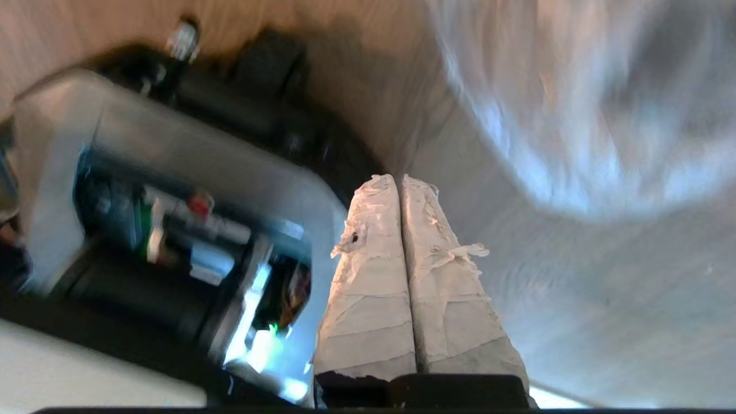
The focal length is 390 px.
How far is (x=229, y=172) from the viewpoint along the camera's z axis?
39.4 cm

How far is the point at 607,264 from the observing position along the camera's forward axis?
2.383 feet

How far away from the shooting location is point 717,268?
2.190 feet

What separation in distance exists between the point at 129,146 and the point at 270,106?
0.487ft

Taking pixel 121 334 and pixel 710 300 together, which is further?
pixel 710 300

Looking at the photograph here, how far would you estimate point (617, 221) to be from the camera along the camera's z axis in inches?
25.45

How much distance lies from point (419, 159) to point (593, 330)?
60.5 cm

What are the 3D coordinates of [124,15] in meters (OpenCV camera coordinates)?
(-0.351, -0.275, 0.558)

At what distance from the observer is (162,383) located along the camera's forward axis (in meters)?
0.31

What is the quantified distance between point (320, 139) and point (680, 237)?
24.33 inches

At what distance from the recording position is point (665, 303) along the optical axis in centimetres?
76.7

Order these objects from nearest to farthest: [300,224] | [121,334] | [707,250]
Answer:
[121,334] → [300,224] → [707,250]

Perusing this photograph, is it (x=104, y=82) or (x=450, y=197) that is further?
(x=450, y=197)

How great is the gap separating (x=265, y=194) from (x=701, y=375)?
1105 millimetres

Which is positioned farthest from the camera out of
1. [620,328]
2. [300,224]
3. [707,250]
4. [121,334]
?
[620,328]

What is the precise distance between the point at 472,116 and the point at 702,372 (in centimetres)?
88.1

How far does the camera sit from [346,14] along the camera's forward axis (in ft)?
1.60

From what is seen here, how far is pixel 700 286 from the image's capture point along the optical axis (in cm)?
70.8

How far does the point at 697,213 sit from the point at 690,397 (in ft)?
2.26

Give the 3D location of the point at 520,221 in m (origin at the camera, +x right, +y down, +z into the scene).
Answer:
(0.272, 0.026, 0.701)

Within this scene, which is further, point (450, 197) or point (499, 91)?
point (450, 197)

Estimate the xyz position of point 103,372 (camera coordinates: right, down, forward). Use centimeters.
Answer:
(-20.6, 12.8, 29.6)

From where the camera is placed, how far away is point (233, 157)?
0.38 m
